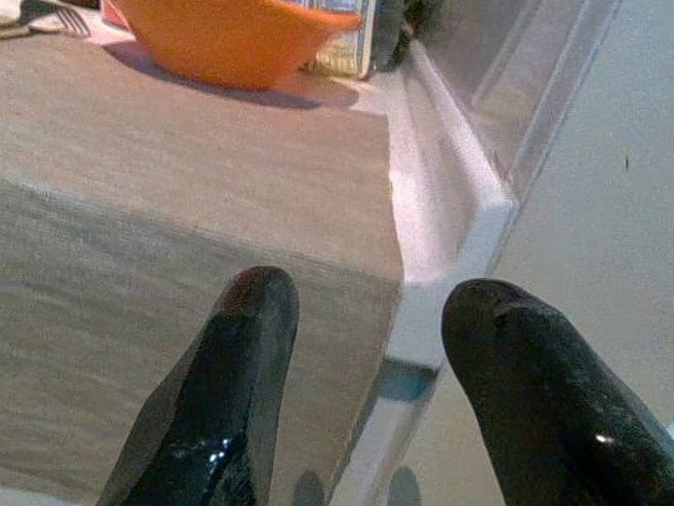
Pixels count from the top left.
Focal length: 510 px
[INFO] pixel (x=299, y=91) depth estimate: 39.0 centimeters.
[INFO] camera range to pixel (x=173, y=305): 17.6 centimeters.
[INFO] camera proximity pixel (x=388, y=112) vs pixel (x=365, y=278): Pixel (x=365, y=278).
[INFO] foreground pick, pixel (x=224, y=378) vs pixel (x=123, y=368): Pixel (x=224, y=378).
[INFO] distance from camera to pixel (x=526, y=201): 15.1 centimeters.
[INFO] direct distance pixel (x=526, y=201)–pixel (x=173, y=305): 12.2 centimeters.
